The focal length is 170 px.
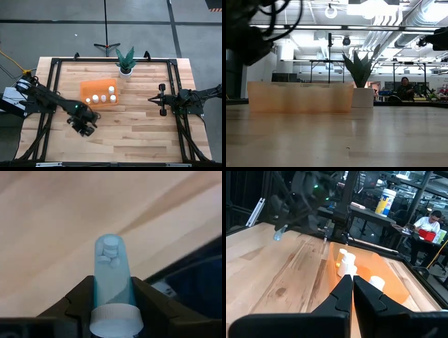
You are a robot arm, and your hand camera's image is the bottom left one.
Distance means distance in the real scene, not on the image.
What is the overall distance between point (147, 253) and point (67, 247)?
105 mm

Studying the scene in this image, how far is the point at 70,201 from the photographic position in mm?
121

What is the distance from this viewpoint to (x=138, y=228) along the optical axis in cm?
17.2

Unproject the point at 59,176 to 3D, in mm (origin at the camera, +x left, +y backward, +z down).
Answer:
(33, -106, -50)

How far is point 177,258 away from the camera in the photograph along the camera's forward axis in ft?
0.84

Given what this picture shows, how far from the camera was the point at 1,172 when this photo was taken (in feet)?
0.30

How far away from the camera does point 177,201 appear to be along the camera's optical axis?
0.540 feet

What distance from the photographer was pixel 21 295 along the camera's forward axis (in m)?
0.18

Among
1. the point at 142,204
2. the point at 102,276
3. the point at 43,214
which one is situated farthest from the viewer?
the point at 142,204

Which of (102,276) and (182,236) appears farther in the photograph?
(182,236)

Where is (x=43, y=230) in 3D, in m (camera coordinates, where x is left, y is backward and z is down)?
(0.054, -0.130, -0.019)

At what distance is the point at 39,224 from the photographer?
0.12 m

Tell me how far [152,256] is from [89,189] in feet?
0.44

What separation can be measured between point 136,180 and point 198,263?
194 millimetres

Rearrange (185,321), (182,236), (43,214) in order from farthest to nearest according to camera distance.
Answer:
1. (182,236)
2. (43,214)
3. (185,321)

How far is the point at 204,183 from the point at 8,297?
232 mm

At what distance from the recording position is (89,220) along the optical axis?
141mm

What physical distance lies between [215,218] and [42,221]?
19.9 centimetres

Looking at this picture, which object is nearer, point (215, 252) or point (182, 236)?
point (182, 236)

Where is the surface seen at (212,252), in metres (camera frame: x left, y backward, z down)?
(-0.154, -0.263, -0.003)

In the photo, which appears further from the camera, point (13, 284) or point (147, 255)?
point (147, 255)

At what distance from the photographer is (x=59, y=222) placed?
13.1 centimetres

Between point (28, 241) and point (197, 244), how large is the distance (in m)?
0.22
